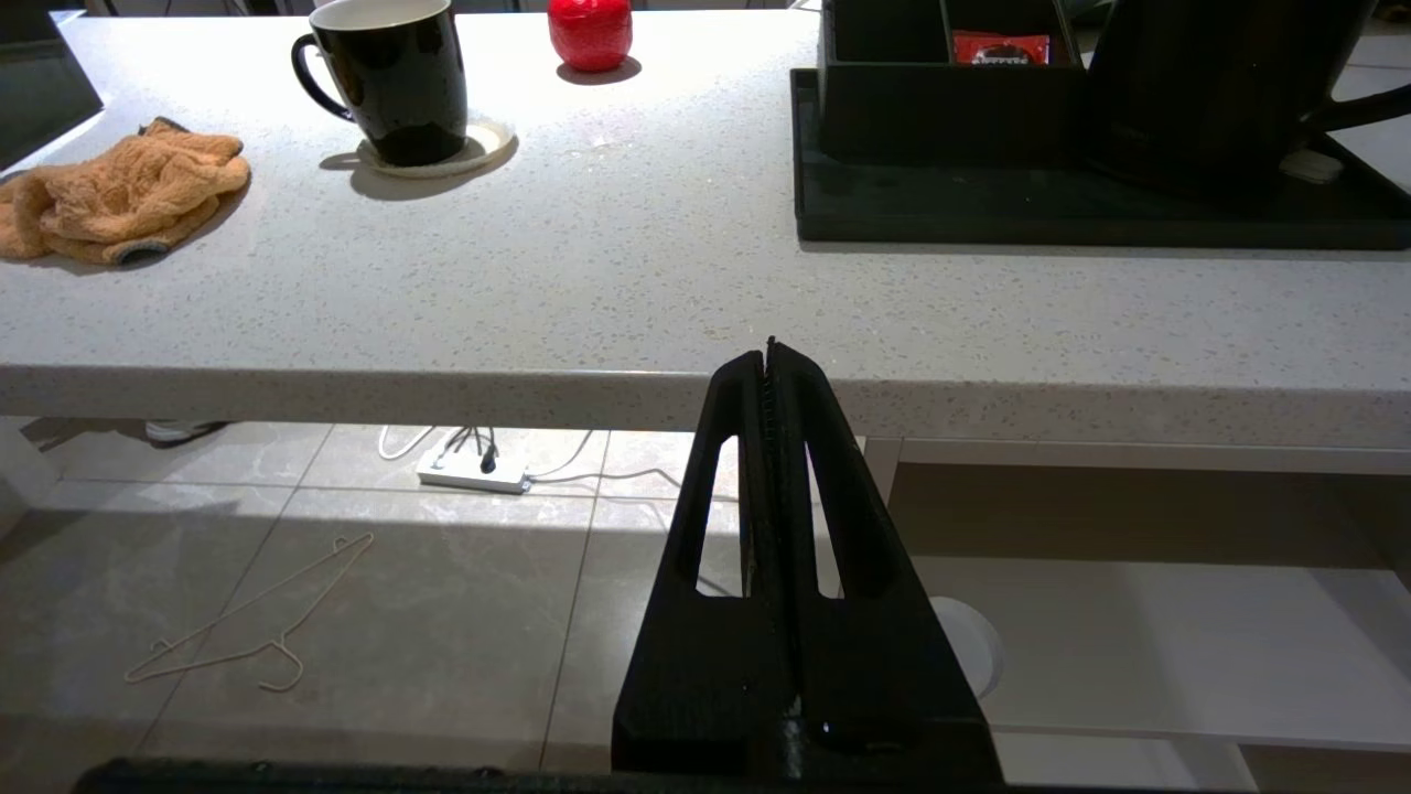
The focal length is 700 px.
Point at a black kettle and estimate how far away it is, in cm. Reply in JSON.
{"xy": [1213, 87], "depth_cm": 39.1}
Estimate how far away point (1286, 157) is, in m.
0.41
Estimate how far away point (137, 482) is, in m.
1.35
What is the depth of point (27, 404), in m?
0.35
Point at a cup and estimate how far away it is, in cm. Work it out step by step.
Pixel: (399, 79)
Edge pixels: (337, 90), (463, 69)
Apparent size = sqrt((463 - 337)^2 + (90 - 69)^2) = 128 px
Actual size ≈ 8.3 cm
Depth = focal length * actual size / apparent size = 700 * 8.3 / 128 = 45.4 cm
